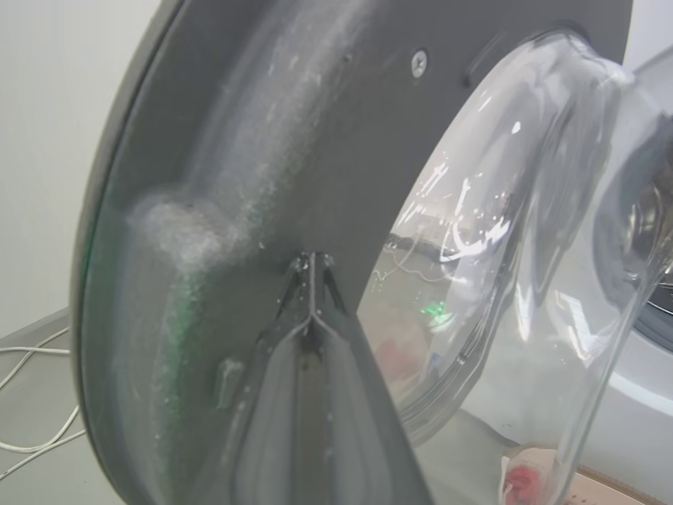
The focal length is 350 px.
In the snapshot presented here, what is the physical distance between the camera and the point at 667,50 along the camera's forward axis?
1.080ft

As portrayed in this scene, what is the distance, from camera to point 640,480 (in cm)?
52.5

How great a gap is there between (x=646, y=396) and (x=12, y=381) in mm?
1149

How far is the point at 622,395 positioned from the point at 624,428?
6.0 cm

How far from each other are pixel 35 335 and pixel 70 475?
0.396m

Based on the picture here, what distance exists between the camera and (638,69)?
0.351 meters

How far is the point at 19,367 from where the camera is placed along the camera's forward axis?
2.366 feet

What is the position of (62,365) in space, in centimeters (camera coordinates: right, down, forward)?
(-62.3, 25.7, 74.2)

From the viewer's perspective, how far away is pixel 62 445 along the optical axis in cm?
58.9

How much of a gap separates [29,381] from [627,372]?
42.99 inches

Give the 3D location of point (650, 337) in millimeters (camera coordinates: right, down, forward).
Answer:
(413, 112, 458)

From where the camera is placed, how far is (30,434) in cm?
59.8

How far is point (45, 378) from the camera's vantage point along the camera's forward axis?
0.705 m

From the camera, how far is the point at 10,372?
2.332ft

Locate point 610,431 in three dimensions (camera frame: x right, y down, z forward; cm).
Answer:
(40.8, 26.8, 52.0)

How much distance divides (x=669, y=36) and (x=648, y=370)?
41.2 cm

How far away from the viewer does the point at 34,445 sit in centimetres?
58.2
